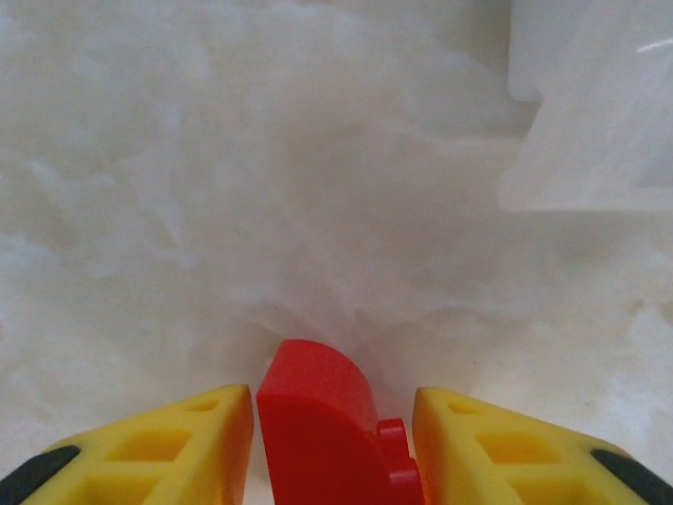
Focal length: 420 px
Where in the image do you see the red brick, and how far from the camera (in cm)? (x=317, y=422), 6.6 cm
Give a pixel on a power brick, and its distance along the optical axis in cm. not in view
